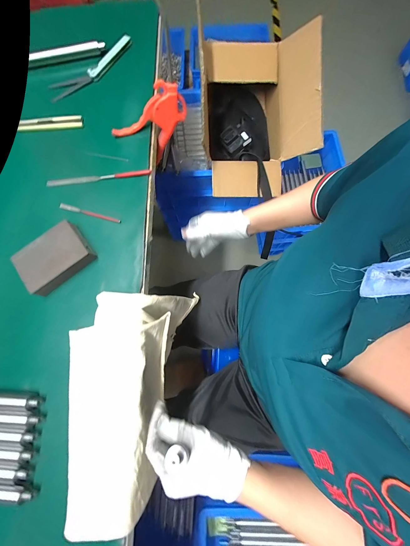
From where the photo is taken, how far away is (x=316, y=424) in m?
0.187

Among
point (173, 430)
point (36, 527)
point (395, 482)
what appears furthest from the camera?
point (36, 527)

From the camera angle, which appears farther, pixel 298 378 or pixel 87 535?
pixel 87 535

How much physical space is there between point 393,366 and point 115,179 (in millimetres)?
404

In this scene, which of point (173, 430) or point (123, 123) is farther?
point (123, 123)

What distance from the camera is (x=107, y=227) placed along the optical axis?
335 millimetres

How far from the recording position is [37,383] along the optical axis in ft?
0.959

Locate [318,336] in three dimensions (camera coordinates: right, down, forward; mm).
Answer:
(100, 56, 188)

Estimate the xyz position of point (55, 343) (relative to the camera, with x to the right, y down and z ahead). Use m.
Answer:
(-0.214, 0.100, 0.305)

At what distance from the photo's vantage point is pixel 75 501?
9.93 inches

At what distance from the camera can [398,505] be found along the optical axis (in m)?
0.142

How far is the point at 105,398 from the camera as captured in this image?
0.927 ft

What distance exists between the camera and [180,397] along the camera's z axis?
75.2 cm

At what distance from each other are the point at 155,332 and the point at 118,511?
0.206 m

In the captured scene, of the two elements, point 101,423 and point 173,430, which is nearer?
point 173,430

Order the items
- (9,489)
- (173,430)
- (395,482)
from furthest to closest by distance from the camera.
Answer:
(9,489) > (173,430) > (395,482)

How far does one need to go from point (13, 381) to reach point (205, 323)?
0.327 metres

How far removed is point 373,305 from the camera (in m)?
0.145

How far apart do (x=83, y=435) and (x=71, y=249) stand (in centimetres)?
24.6

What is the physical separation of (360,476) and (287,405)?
0.064 m

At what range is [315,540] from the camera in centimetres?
24.1

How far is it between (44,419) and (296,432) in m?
0.312

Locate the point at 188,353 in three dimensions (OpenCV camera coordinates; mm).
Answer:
(-73, 363, 965)
